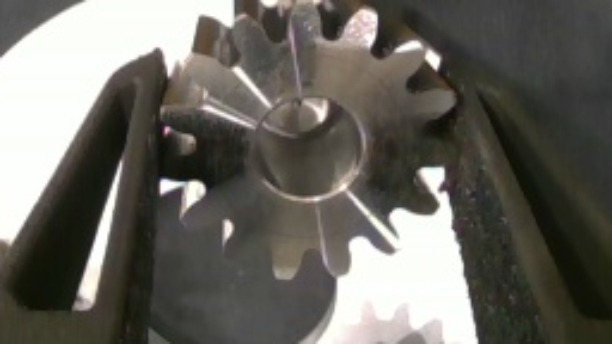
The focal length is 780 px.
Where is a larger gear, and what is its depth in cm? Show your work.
Location: (311, 101)
Edge pixels: (194, 56), (412, 211)
Apparent span = √((412 - 194)² + (211 - 56)²) = 267 px
Actual span ≈ 4.0 cm
Depth = focal length · actual span / apparent span = 780 · 4.0 / 267 = 11.7 cm
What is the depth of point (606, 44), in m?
0.163
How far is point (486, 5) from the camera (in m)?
0.162
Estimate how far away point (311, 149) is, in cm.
11.3
